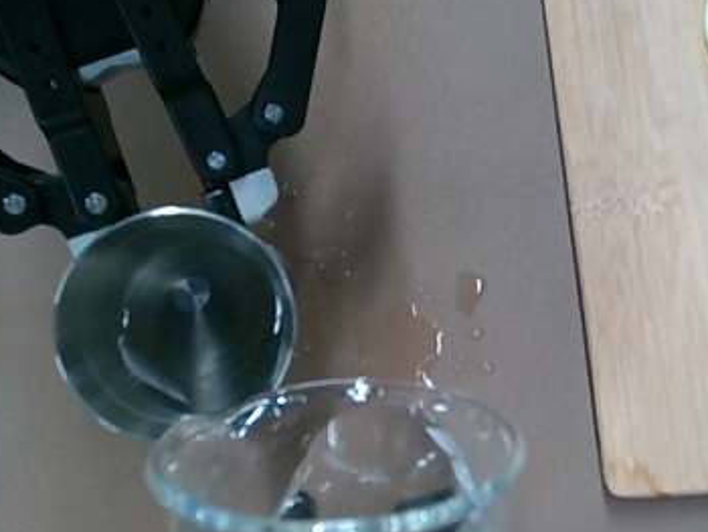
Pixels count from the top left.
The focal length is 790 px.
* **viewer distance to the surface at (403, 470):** 14.4 centimetres
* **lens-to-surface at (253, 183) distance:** 20.4 centimetres
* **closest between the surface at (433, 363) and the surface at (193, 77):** the surface at (193, 77)
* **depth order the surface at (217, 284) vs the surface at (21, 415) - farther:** the surface at (21, 415)
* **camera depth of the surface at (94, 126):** 19.9 centimetres
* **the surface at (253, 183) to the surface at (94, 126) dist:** 4.1 centimetres
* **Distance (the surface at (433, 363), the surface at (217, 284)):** 11.7 centimetres
